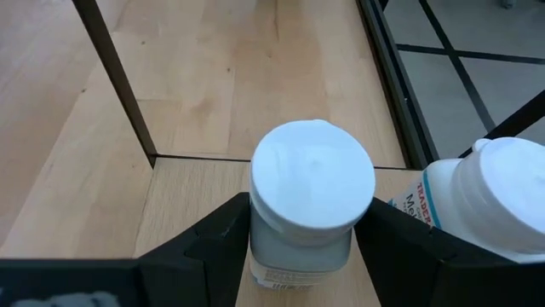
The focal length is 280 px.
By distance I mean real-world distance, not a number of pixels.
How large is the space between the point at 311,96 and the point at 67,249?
0.237m

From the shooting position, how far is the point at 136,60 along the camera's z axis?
28.6cm

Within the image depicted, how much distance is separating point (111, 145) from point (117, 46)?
0.432 ft

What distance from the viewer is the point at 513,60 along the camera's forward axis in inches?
72.17

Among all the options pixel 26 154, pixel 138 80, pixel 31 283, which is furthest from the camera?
pixel 138 80

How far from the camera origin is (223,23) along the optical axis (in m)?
0.336

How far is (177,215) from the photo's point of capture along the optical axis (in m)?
0.157

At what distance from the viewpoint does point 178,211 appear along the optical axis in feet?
0.518

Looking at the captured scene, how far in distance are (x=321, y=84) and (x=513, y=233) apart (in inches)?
9.12

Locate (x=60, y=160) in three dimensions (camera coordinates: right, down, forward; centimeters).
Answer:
(-16.9, 0.4, 21.6)

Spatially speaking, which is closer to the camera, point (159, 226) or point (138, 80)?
point (159, 226)

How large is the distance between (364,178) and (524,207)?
0.051 metres

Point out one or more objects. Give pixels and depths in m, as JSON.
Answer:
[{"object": "shelf", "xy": [184, 205], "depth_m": 0.160}, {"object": "white bottle", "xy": [311, 200], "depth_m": 0.078}]

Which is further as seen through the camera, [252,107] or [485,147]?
[252,107]

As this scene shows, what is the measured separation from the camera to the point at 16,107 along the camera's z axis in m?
0.239

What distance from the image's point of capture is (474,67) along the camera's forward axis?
5.690ft

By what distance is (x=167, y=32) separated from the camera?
0.315 meters

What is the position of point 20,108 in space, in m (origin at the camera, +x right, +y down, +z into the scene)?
(-0.221, -0.041, 0.239)
